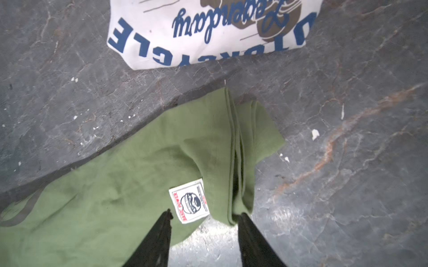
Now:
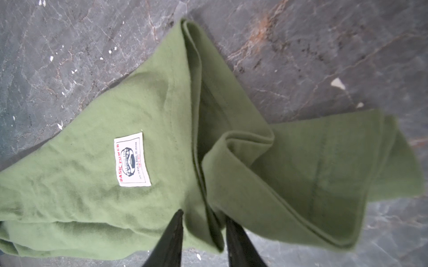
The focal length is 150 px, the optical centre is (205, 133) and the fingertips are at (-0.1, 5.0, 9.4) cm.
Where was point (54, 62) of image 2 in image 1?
[77, 120]
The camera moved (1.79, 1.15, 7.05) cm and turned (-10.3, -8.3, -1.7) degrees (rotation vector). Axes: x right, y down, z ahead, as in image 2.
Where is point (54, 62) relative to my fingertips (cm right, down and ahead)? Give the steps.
Same point in image 1: (77, 120)
Lens distortion: small
Corrected for the turn = (77, 120) rotated by (10.3, 8.3, 1.7) degrees = (108, 92)
Disparity in x = 108 - 54 = 54 px
Pixels from centre = 108 - 205 = -97 px
Depth = (focal length * move right - pixels from centre * move ahead) / disparity = (150 * 1.79 - (-97) * 7.05) / 54 = (268.5 - (-683.85)) / 54 = 952.35 / 54 = 17.6 cm
Right of the camera ≈ -17.7 cm
Down from the camera ≈ -7.9 cm
Offset = (right, down, depth) - fingertips = (-17.7, -7.9, 17.6) - (-0.1, 5.0, 9.4) = (-17.6, -12.9, 8.2) cm
Would the fingertips close on that exact spot? no
